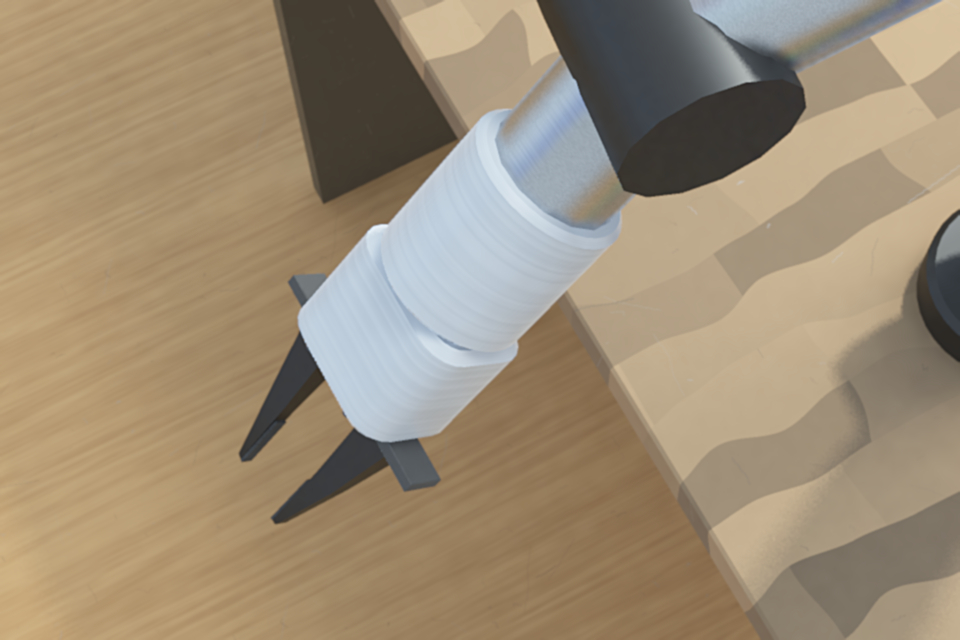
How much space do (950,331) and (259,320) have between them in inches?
32.58

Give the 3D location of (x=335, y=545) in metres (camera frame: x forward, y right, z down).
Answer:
(1.603, -0.123, 0.193)

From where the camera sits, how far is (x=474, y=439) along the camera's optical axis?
163.8 cm

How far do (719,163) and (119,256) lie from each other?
1.100 m

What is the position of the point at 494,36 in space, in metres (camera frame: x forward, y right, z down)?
(1.094, 0.008, -0.165)

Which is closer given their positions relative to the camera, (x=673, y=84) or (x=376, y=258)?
(x=673, y=84)

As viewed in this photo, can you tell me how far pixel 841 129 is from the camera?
106.6 centimetres

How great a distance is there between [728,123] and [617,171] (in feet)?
0.140

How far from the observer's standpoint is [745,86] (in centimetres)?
64.5

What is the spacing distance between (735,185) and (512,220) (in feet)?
1.234

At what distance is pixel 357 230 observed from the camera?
67.64 inches

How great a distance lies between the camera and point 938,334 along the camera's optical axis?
1002 mm

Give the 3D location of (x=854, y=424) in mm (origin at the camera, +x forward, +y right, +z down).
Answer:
(997, 199, 56)

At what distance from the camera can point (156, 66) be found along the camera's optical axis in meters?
1.789

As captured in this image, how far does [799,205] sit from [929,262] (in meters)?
0.085

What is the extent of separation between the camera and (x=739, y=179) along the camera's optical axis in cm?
105.5

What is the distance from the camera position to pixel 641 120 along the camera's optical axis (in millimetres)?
650

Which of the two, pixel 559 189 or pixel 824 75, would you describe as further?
pixel 824 75

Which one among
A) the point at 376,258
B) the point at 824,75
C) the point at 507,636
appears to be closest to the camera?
the point at 376,258

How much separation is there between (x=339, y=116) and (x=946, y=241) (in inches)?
28.37

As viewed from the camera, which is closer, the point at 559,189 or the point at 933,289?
the point at 559,189

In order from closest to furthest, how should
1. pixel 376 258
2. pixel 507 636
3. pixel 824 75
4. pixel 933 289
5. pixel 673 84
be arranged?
pixel 673 84, pixel 376 258, pixel 933 289, pixel 824 75, pixel 507 636

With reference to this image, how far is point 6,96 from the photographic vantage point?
1.779 m
